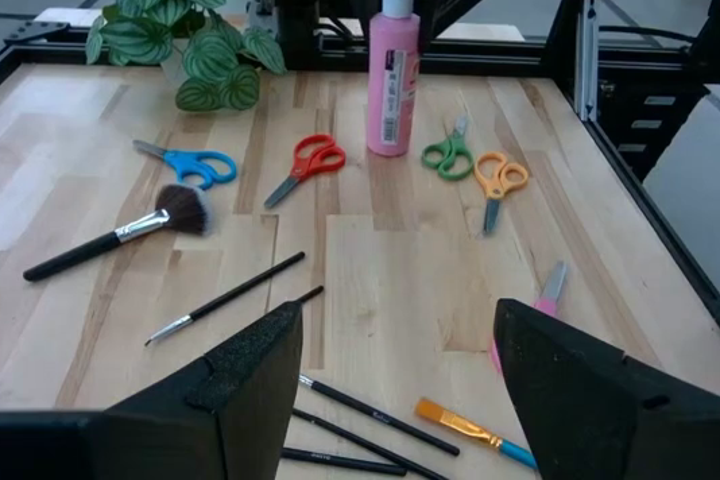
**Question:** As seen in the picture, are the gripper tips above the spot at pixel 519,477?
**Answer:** yes

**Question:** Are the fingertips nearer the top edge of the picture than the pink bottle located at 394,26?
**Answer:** no

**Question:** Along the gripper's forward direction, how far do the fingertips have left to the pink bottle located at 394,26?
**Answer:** 326 millimetres

